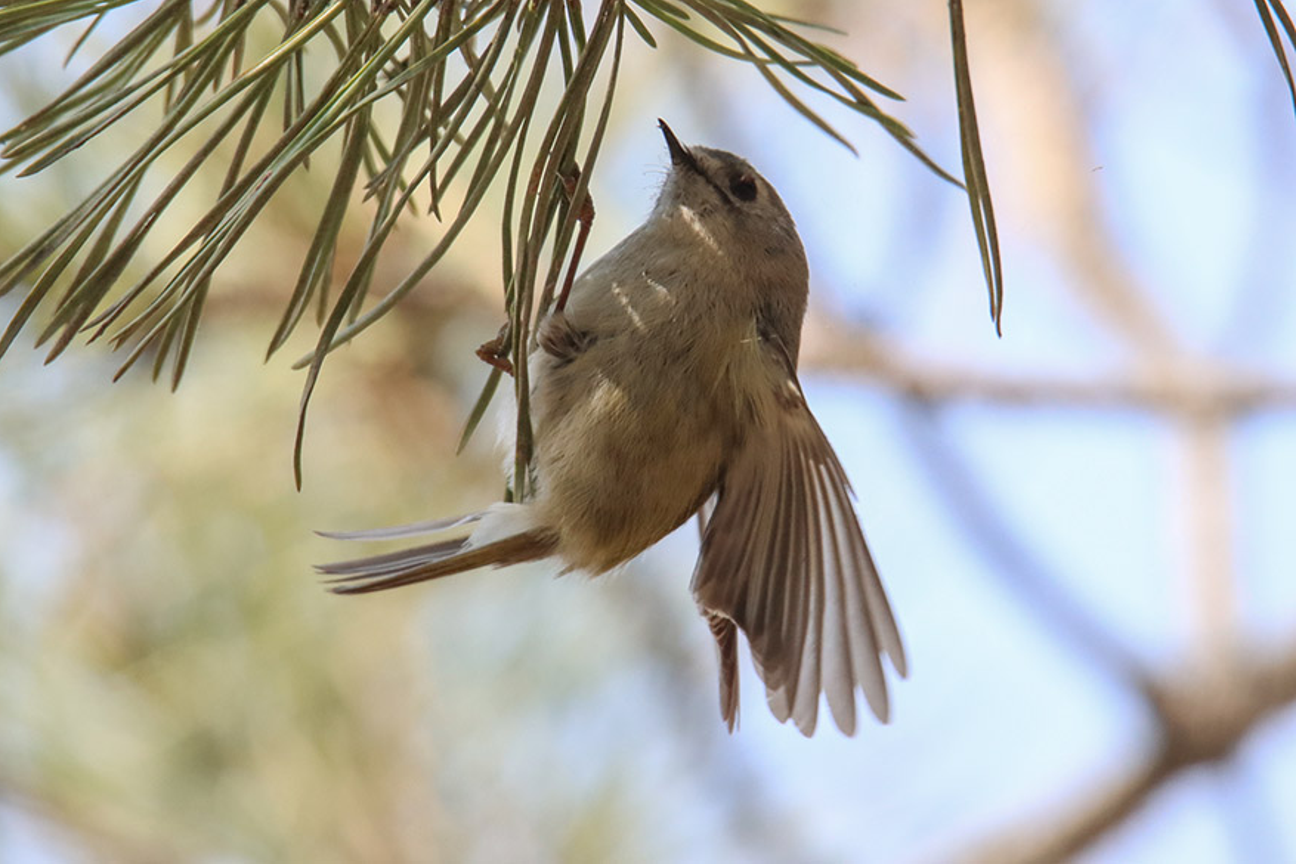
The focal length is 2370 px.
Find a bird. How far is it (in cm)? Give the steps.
Location: (687, 448)
Edge pixels: (661, 120), (803, 731)
Size in pixels = sqrt((803 - 661)^2 + (731 - 120)^2) = 627 px
Real size: about 8.0 cm
Depth = focal length * real size / size in pixels = 2370 * 8.0 / 627 = 30.2 cm
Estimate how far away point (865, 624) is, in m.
0.28
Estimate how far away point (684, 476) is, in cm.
30.1
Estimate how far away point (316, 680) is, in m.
0.40
